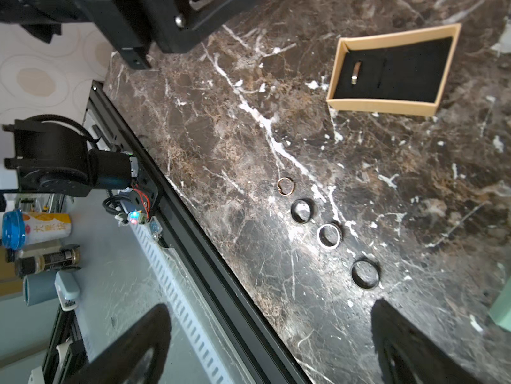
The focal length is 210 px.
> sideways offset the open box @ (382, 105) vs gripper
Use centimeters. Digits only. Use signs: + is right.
8.4
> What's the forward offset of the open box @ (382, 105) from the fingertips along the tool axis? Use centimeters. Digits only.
11.0
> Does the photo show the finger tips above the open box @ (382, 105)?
no
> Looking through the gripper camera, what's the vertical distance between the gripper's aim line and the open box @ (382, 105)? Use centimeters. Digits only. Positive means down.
-6.9
